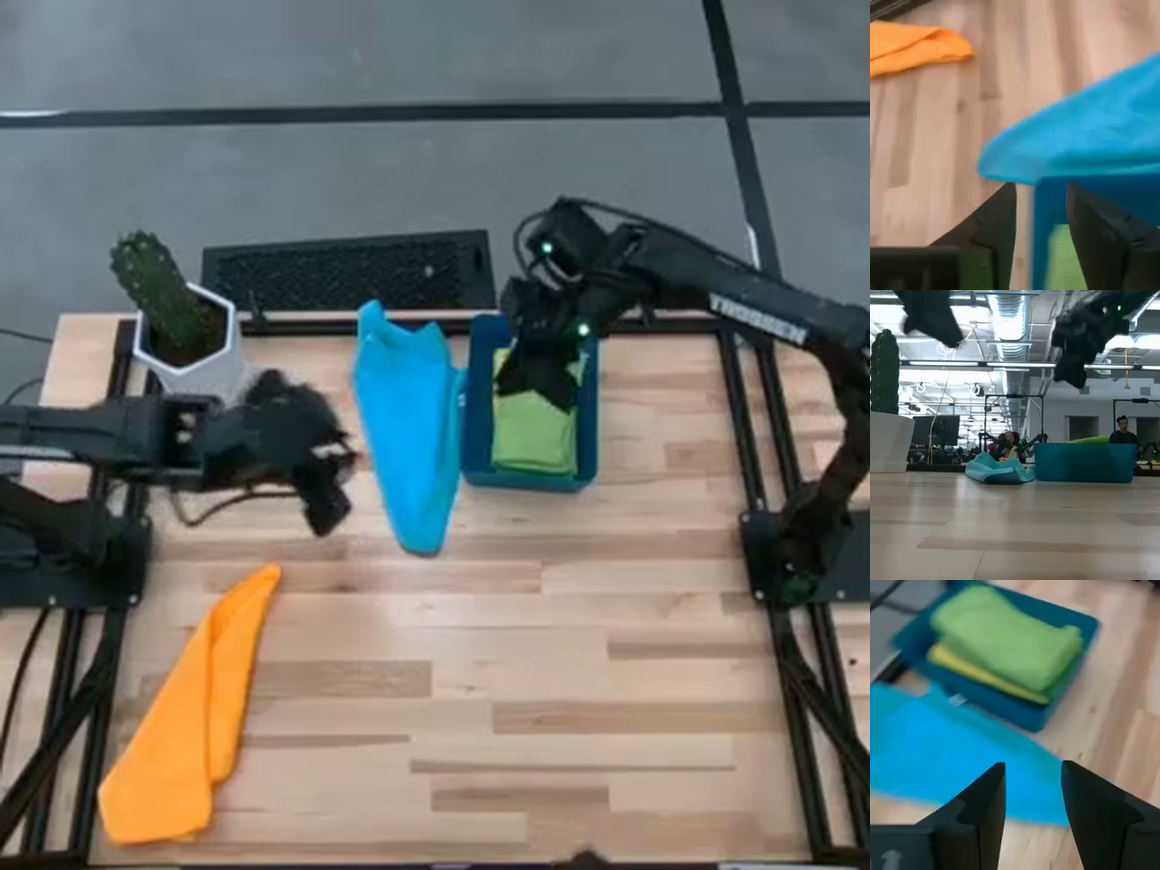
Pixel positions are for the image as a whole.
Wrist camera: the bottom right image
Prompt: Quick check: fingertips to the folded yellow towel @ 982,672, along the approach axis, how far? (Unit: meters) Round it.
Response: 0.30 m from the fingertips.

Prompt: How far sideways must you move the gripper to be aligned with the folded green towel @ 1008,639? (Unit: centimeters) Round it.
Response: Just about 1 cm left.

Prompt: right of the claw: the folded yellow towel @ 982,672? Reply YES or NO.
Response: NO

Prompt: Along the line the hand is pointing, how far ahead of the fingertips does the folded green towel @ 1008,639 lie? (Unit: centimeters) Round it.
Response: Approximately 28 cm.

